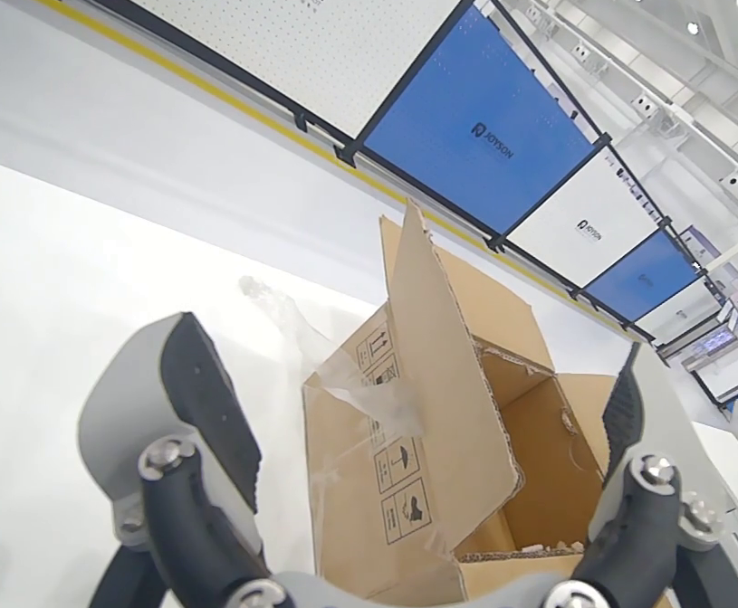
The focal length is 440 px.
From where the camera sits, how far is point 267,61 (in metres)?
2.23

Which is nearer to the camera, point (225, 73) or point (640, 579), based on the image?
point (640, 579)

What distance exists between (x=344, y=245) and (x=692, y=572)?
6.701ft

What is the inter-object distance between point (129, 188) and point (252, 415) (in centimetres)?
128.9

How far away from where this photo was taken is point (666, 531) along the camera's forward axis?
0.07 metres

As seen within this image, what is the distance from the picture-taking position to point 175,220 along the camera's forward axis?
1.49 m

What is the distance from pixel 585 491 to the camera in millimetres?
480

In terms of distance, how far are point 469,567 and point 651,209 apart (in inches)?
161.36

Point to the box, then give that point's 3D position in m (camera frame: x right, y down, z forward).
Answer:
(409, 429), at (0.031, 0.094, 0.319)

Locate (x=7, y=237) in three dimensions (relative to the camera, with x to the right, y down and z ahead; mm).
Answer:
(-318, -58, 403)

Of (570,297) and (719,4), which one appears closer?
(570,297)

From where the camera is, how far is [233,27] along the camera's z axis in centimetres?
210.2

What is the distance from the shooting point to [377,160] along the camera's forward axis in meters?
2.74

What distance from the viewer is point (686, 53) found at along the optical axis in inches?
222.89

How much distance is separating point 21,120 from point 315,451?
4.911 feet

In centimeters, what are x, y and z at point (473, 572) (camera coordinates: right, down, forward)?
(6.6, 17.4, 26.2)

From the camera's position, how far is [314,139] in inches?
100.13

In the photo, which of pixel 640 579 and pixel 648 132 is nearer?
pixel 640 579
